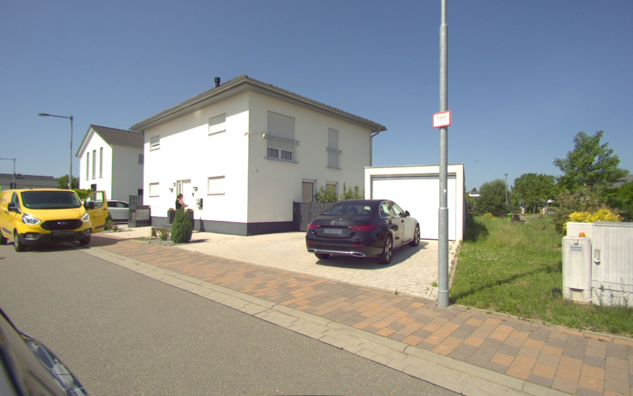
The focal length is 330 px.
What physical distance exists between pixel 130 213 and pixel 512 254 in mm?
19338

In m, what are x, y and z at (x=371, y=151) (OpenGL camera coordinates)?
(3.52, 2.56, -19.23)

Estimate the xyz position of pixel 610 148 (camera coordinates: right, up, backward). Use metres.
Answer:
(12.04, 1.91, -13.25)

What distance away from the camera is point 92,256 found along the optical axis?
9138 millimetres

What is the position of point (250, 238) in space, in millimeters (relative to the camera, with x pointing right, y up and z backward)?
(-2297, -1508, -12306)

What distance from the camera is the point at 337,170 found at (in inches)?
672

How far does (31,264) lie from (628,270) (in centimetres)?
1152

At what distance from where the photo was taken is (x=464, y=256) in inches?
312

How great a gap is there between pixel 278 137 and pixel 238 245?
17.8 ft

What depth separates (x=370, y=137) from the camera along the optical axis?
63.6ft

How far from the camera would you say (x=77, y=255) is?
9.27m

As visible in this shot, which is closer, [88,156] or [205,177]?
[205,177]

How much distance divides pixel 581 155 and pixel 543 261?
365 inches

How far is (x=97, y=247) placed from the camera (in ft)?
35.1

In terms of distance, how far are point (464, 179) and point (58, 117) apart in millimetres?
21834

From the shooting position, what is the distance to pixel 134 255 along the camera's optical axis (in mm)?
9048

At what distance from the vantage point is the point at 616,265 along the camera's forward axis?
4246 millimetres

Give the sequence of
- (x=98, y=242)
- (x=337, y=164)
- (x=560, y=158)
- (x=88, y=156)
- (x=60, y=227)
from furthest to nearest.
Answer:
(x=88, y=156) > (x=337, y=164) > (x=560, y=158) > (x=98, y=242) > (x=60, y=227)

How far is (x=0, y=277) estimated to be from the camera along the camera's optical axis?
6.71 meters

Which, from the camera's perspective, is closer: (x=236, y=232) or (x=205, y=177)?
(x=236, y=232)

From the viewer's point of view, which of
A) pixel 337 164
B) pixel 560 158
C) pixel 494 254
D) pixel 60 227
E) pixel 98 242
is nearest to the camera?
pixel 494 254

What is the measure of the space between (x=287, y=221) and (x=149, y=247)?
5.72 m

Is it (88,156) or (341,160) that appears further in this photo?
(88,156)
